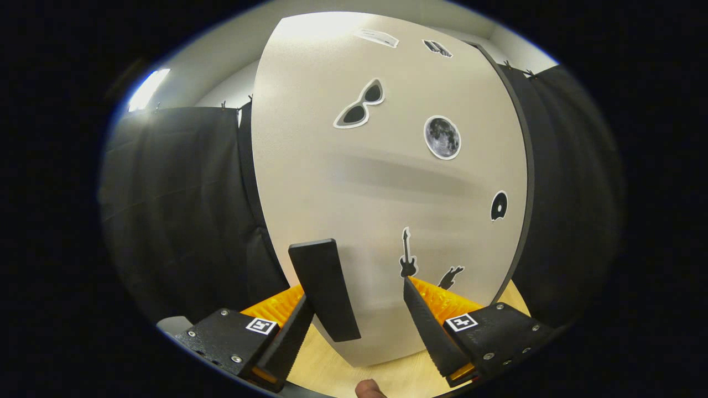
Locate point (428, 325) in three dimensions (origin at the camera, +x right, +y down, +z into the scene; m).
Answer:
(0.041, 0.080, 0.078)

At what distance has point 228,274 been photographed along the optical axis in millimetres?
756

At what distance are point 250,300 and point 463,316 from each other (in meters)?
1.239

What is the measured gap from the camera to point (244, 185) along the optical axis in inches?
35.58

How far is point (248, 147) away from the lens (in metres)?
0.894

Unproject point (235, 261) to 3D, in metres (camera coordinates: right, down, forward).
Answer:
(-0.703, 0.363, 0.814)

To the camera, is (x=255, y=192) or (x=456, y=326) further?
(x=255, y=192)

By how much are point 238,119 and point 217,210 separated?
0.657m

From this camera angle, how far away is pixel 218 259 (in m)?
0.715

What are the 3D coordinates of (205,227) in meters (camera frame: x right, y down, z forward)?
(-0.767, 0.122, 0.660)

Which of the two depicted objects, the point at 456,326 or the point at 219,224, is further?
the point at 219,224

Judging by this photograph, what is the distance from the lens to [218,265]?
704mm

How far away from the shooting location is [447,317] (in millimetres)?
79

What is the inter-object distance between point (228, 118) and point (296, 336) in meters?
1.282

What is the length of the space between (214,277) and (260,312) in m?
0.993

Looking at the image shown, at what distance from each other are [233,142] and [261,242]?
72.2cm

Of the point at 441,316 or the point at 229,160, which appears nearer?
the point at 441,316

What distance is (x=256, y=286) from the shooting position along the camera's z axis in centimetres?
89.2

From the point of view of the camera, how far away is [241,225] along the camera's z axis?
0.877 meters

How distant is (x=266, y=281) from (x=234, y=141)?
1.008 m

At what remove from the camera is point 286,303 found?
101 mm
